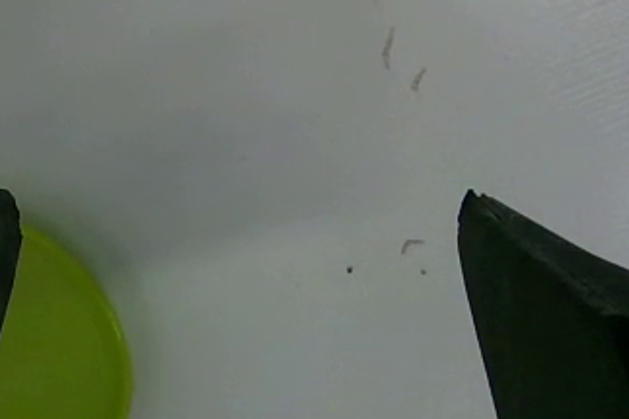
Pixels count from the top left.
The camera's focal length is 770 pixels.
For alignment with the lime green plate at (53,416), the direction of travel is left.
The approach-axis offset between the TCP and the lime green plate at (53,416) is 4.0 centimeters.
